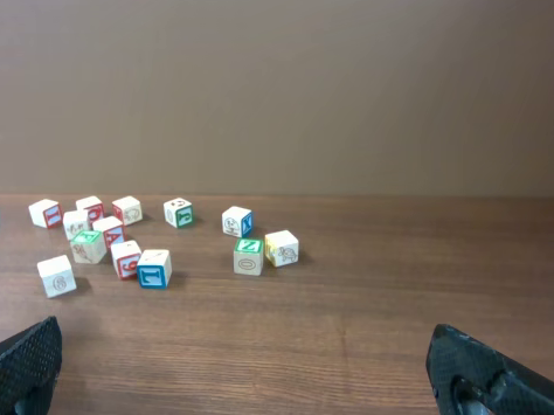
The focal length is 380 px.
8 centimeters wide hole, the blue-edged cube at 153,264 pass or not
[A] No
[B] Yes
B
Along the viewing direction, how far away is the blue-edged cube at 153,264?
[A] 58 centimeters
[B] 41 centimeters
B
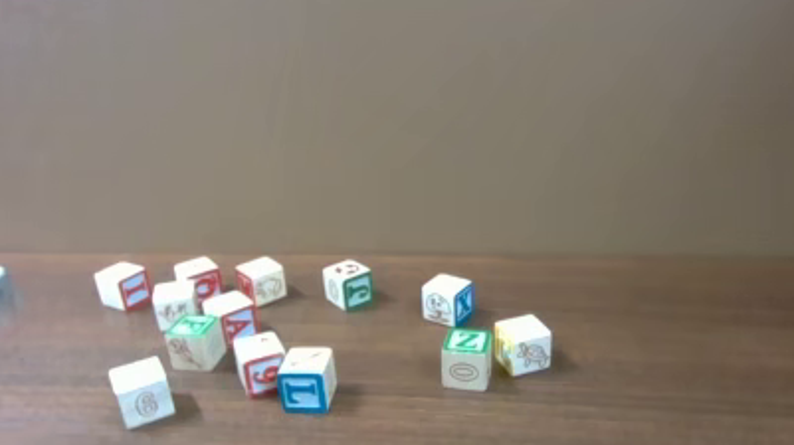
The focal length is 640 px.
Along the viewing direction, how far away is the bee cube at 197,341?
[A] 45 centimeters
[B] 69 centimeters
A
